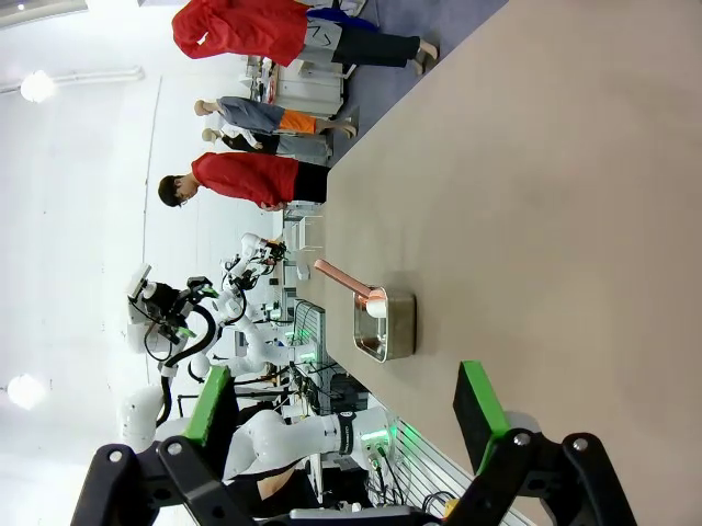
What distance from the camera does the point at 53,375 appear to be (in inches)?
142.14

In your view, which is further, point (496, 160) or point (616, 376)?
point (496, 160)

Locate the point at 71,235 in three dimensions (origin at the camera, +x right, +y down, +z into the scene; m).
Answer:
(-3.205, -0.379, 3.772)

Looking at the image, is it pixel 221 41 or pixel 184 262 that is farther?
pixel 184 262

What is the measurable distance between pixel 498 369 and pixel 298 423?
2.514 feet

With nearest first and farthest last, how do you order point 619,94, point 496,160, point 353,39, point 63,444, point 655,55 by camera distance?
point 655,55, point 619,94, point 496,160, point 353,39, point 63,444

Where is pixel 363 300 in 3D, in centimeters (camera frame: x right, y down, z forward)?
(2.3, 6.3, 77.1)

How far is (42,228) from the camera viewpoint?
11.889 ft

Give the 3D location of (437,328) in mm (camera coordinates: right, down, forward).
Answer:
(126, 89, 578)

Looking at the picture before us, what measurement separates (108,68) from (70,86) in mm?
559

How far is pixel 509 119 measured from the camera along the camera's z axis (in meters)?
0.409

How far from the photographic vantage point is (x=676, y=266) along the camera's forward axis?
221mm

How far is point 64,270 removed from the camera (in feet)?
12.225

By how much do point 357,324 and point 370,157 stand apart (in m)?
0.369

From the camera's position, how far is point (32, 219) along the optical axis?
11.711 ft

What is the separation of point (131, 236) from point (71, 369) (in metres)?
1.742

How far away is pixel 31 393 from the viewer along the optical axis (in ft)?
11.398

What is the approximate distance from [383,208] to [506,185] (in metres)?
0.391

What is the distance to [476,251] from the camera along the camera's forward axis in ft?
1.593

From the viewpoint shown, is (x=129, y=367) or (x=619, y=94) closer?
(x=619, y=94)

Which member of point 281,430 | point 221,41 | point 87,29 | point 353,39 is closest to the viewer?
point 281,430

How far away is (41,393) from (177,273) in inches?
92.05

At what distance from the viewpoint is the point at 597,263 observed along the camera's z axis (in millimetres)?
299
